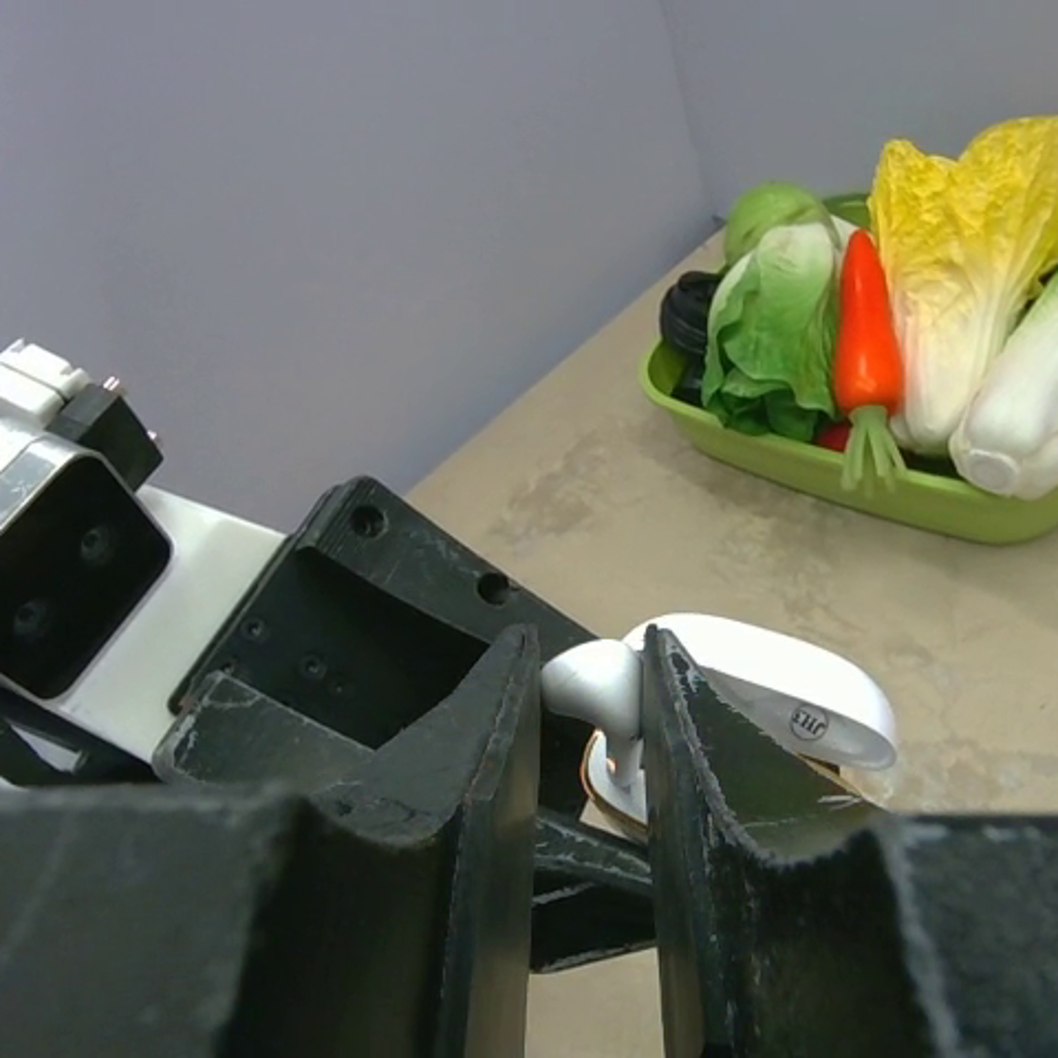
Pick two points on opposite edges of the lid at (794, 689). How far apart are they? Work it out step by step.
Physical size ≈ 4.5 cm
Edge pixels: (678, 613), (895, 755)
Size in pixels = √((895 - 678)² + (755 - 613)²) = 259 px
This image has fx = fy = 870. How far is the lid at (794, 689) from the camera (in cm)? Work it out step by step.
Depth = focal length × physical size / size in pixels = 870 × 4.5 / 259 = 15.1 cm
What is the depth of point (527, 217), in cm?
81.8
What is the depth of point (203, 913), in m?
0.031
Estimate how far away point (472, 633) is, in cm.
18.7
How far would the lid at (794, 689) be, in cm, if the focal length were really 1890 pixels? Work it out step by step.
Depth = focal length × physical size / size in pixels = 1890 × 4.5 / 259 = 32.8 cm
